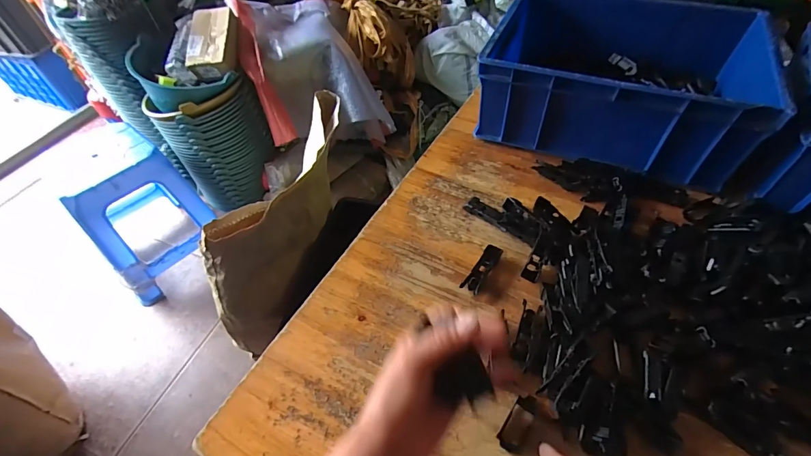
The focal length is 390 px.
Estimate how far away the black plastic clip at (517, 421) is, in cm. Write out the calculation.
Edge pixels: (532, 397), (504, 450)
Actual size ≈ 5.2 cm
Size in pixels = sqrt((532 - 504)^2 + (450 - 397)^2) = 60 px
Distance = focal length * actual size / size in pixels = 390 * 5.2 / 60 = 33.8 cm
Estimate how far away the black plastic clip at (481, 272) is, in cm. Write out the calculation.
Edge pixels: (496, 246), (468, 290)
Actual size ≈ 5.9 cm
Size in pixels = sqrt((496 - 468)^2 + (290 - 246)^2) = 52 px
Distance = focal length * actual size / size in pixels = 390 * 5.9 / 52 = 44.2 cm
